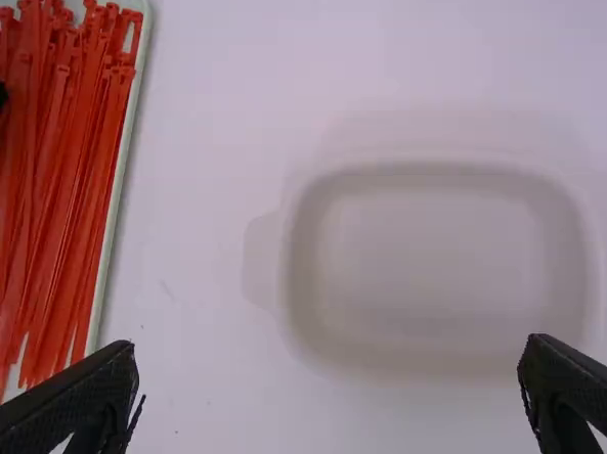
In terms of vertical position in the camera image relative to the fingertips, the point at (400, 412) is further down.
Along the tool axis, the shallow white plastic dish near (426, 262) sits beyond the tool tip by 170 mm.
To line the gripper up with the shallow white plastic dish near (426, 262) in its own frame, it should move 67 mm to the right and 82 mm down.
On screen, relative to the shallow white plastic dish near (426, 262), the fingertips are lower.
